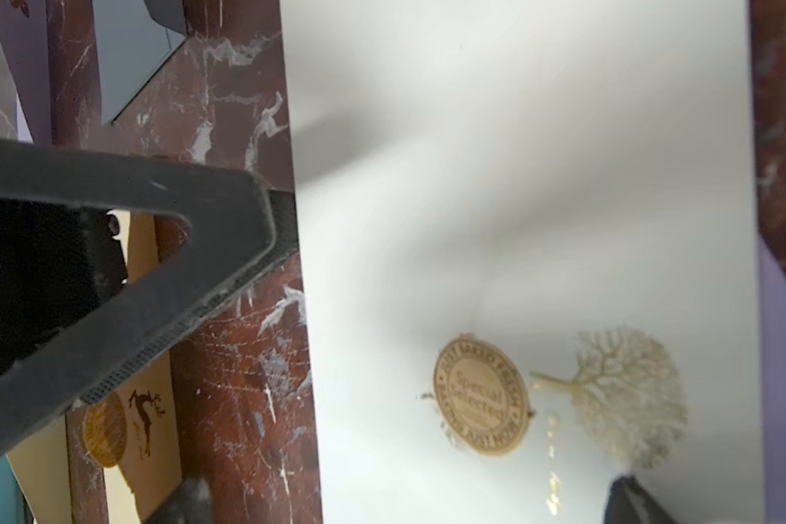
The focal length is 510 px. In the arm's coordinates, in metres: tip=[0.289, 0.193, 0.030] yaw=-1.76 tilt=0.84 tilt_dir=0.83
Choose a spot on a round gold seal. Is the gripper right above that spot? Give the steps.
Round gold seal: at (479, 389)
Where the gripper would land: (494, 442)
Offset right in the image ≈ -0.005 m
Offset up in the image ≈ 0.010 m
Image right, in the arm's axes = (cos(yaw), sin(yaw)) = (cos(-1.76), sin(-1.76)) = (-0.188, -0.982)
Image up, in the arm's axes = (-sin(yaw), cos(yaw)) = (0.982, -0.188)
Move = offset right · image right + offset up · image up = -0.005 · (-0.188, -0.982) + 0.010 · (0.982, -0.188) = (0.011, 0.003) m
New position = tip + move = (0.289, 0.193) + (0.011, 0.003) = (0.300, 0.196) m
Distance to move = √(0.011² + 0.003²) = 0.011 m
Lined up (within 0.02 m)? 0.011 < 0.02, so yes
